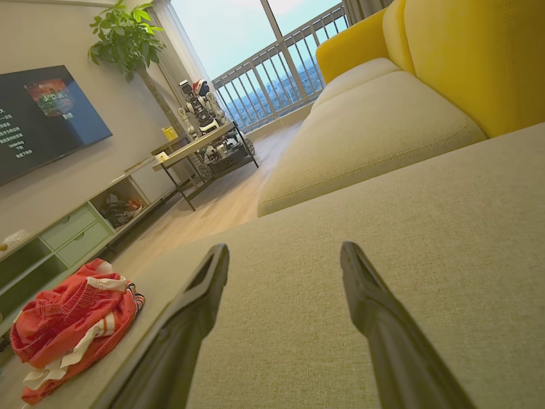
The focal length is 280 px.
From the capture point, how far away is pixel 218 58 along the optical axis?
4.198 m

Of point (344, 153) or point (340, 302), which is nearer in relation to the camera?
point (340, 302)

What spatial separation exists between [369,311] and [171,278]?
481 millimetres

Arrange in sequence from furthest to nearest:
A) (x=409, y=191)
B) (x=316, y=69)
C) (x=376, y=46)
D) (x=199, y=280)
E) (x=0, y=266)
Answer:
(x=316, y=69), (x=376, y=46), (x=0, y=266), (x=409, y=191), (x=199, y=280)

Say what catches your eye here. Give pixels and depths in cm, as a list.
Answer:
- leafy plant (126, 34): 320.6 cm
- television (13, 122): 223.0 cm

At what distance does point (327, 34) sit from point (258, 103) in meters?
1.286

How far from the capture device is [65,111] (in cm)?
263.2

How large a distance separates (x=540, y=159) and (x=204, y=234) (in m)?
1.714

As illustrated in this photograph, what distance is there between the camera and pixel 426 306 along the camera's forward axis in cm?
21.2

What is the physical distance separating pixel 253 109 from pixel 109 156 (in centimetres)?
219.5

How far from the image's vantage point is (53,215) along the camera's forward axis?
230.0 centimetres

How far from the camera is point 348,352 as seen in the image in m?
0.213

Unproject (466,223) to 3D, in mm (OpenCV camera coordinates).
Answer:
(188, 18, 263)

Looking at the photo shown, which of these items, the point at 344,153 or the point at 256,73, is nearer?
the point at 344,153

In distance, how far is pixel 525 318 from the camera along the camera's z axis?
17.1 centimetres

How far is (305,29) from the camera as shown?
368.6 centimetres

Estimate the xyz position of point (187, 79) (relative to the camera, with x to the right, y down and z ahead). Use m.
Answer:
(-1.190, -1.744, 4.109)

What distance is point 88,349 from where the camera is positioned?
1.262 ft
